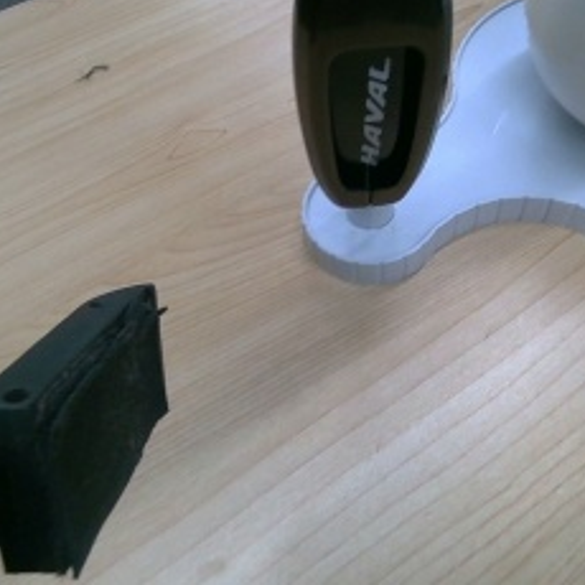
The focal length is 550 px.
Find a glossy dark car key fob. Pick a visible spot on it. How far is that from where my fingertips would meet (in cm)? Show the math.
Where the fingertips would meet: at (375, 316), depth: about 11.4 cm
Glossy dark car key fob: at (370, 19), depth: about 12.4 cm
Forward = object depth - fingertip depth = 12.4 - 11.4 = 1.0 cm
Right of the fingertips: about 0.0 cm
Down from the fingertips: about -6.7 cm
Straight-line distance = sqrt(forward^2 + right^2 + down^2) = sqrt(1.0^2 + 0.0^2 + (-6.7)^2) = 6.8 cm
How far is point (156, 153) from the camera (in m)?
0.28
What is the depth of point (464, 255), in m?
0.23
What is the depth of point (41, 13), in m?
0.35
